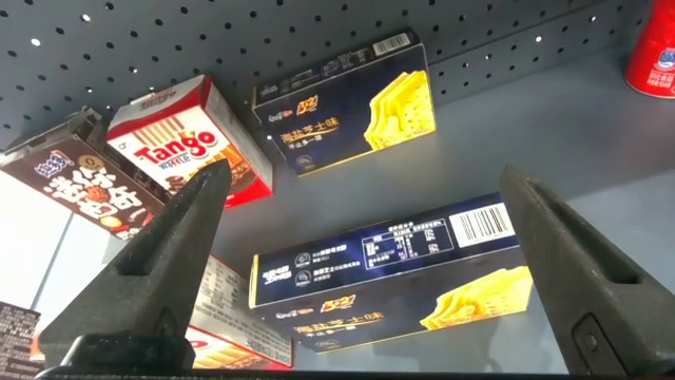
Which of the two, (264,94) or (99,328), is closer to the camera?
(99,328)

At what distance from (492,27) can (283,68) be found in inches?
8.07

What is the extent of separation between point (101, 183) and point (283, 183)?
0.18m

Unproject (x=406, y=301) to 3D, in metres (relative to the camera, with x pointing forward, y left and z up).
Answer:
(0.205, -0.041, -0.063)

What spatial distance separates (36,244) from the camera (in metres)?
0.47

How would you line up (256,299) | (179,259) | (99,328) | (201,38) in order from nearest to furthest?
(99,328) < (179,259) < (256,299) < (201,38)

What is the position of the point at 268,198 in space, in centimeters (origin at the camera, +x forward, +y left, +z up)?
(39.5, 7.8, -0.6)

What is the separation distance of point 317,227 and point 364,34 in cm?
19.0

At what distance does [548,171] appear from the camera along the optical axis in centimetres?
30.6

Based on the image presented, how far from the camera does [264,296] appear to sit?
0.20 meters

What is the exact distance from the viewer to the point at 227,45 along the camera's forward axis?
0.31m

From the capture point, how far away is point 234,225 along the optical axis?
0.39m

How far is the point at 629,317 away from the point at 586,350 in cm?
1.6

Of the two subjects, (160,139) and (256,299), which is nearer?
(256,299)

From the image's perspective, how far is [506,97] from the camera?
1.215 ft

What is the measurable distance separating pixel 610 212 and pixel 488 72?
0.18m

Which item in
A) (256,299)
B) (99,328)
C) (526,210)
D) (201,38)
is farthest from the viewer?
(201,38)

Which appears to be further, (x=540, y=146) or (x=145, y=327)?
(x=540, y=146)

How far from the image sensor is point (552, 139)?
1.061 ft

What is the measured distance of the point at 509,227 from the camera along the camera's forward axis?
0.18 m

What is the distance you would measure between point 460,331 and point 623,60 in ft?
1.06

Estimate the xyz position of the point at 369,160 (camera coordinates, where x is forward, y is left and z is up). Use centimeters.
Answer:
(37.9, -3.5, 3.6)

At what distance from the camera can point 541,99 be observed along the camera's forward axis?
13.96 inches
